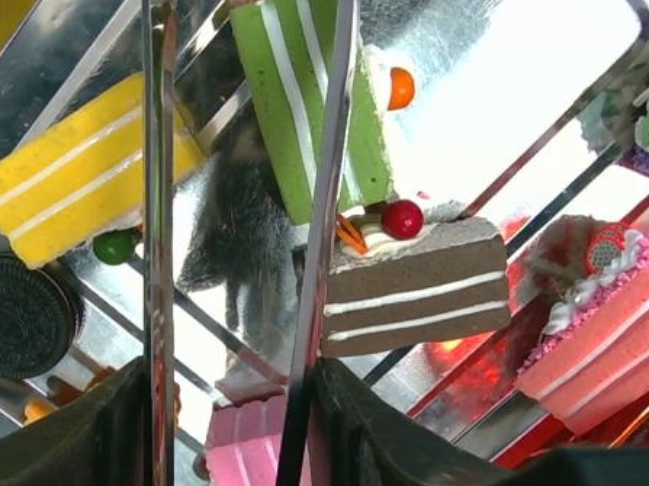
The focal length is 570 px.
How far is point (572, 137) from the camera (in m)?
0.19
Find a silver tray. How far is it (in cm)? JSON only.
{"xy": [520, 38], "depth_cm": 18.4}
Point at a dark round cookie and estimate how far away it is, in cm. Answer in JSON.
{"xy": [10, 316], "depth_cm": 19.9}
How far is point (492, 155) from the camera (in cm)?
19.6
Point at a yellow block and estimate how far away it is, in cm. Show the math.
Position in the image: (52, 195)
Edge pixels: (52, 128), (116, 224)
Apparent span = √((116 - 52)² + (224 - 128)²) = 115 px
Real span ≈ 3.3 cm
Depth = focal length · real span / apparent span = 570 · 3.3 / 115 = 16.4 cm
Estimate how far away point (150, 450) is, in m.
0.13
